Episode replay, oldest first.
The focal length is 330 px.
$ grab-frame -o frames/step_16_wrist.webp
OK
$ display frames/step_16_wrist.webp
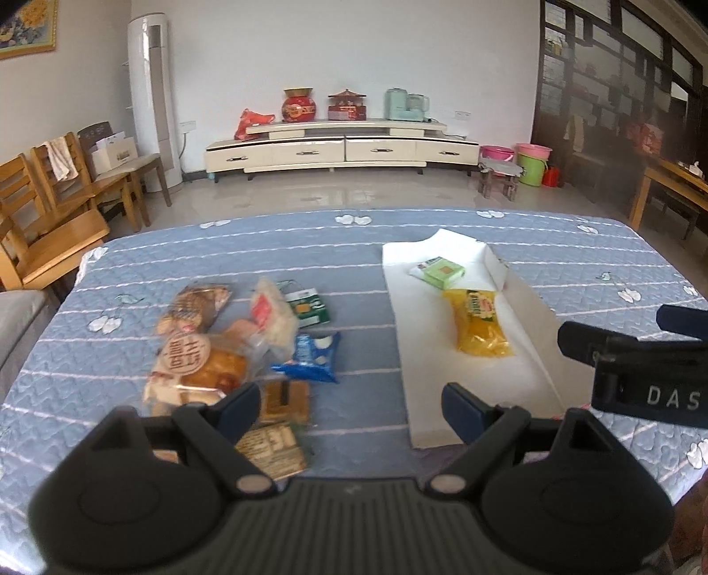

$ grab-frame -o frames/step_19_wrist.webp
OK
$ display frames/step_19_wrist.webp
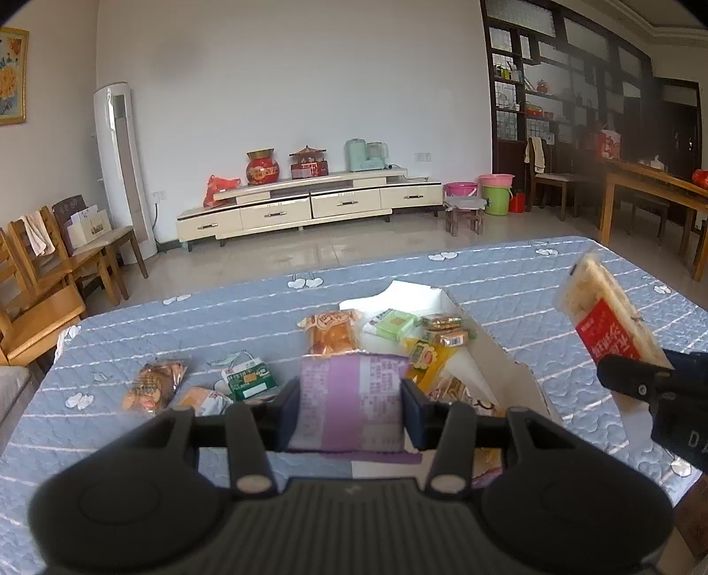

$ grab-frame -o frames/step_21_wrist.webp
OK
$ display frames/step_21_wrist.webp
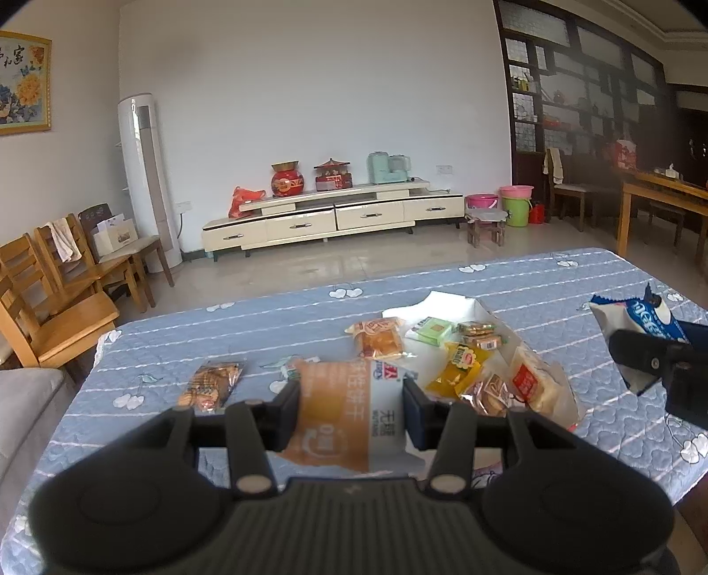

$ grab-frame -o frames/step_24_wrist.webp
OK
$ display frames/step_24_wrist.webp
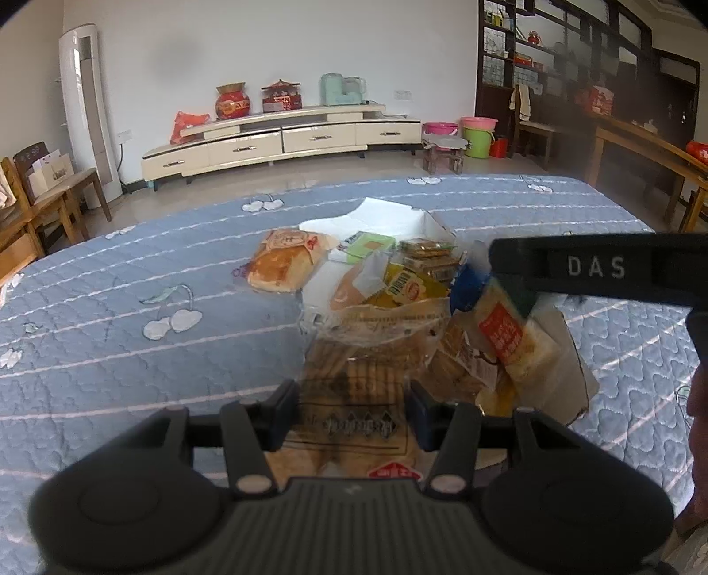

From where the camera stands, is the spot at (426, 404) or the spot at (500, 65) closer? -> spot at (426, 404)
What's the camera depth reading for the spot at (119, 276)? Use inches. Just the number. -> 13.9
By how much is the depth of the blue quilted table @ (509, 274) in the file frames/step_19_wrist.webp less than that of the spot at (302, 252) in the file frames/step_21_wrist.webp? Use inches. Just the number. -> 76.2
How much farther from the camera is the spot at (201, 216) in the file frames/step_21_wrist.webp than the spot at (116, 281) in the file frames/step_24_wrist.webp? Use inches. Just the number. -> 86.4
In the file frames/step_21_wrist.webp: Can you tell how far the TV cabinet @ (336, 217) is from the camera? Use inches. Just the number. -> 97.5
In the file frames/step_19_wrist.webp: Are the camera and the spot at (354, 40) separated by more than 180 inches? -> no
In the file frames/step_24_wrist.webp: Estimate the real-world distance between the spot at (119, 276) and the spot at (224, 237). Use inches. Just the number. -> 6.1
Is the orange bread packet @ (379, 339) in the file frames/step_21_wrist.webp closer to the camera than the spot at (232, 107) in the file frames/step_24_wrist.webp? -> yes
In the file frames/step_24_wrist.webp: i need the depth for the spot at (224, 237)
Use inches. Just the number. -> 16.2
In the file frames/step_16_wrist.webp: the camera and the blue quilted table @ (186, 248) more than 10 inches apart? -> yes
